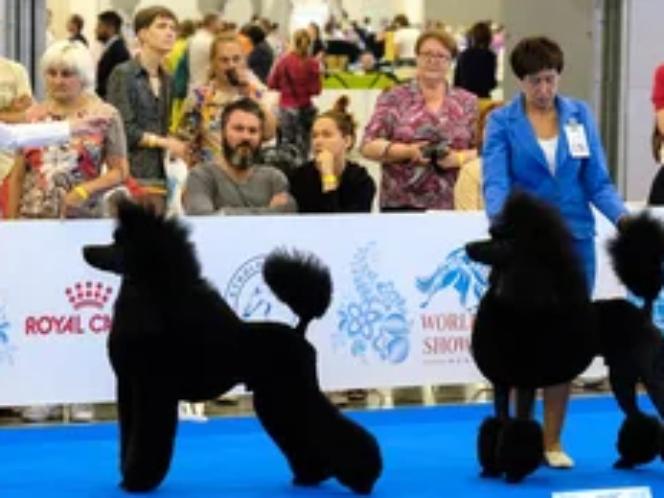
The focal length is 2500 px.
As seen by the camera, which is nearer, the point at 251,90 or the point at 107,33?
the point at 251,90

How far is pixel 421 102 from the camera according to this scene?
408 inches

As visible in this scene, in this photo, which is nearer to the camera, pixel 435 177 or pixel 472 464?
pixel 472 464

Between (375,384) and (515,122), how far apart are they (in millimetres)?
2014

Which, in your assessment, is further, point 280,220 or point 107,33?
point 107,33

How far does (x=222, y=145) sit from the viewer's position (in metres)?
9.74

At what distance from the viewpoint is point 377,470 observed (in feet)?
26.2

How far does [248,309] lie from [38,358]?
840 millimetres

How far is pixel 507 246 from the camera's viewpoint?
26.4 feet

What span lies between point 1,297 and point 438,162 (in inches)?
80.7

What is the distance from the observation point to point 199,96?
443 inches

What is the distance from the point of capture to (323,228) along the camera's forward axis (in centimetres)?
981

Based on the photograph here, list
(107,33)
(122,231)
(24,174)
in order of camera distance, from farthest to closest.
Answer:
(107,33)
(24,174)
(122,231)

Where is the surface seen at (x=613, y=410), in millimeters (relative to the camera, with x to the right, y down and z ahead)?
(1150, 659, 10263)

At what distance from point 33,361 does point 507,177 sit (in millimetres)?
2113

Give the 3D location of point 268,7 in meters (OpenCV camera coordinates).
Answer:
(-0.68, -2.56, 26.73)

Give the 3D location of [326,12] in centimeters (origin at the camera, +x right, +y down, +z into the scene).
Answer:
(-6, -241, 2577)

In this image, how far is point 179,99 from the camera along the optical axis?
12.4 m

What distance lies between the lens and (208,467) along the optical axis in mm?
8579

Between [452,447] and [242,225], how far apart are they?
4.00 feet

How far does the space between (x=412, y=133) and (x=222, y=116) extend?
0.93 meters

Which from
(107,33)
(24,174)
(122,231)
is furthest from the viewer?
(107,33)

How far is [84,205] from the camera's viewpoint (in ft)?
30.9
